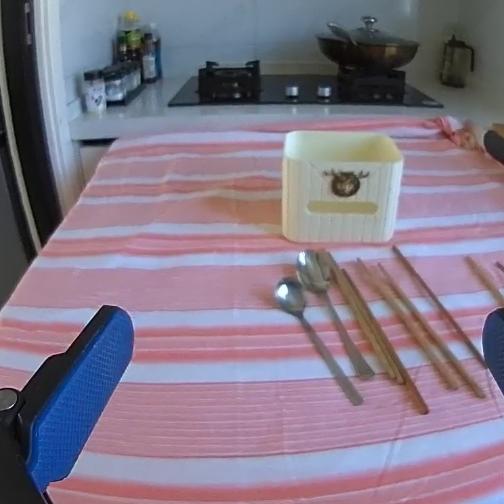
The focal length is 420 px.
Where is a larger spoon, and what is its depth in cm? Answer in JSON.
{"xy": [310, 270], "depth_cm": 50.2}
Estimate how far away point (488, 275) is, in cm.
51.9
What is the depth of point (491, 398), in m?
0.333
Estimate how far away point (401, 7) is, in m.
1.440
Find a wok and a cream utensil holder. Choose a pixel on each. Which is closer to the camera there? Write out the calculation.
Wok: pixel (367, 50), depth ≈ 111.4 cm
Cream utensil holder: pixel (341, 178), depth ≈ 54.1 cm
Comparison: 54.1 < 111.4
Answer: cream utensil holder
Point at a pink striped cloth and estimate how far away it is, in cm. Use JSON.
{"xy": [228, 475], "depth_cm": 26.5}
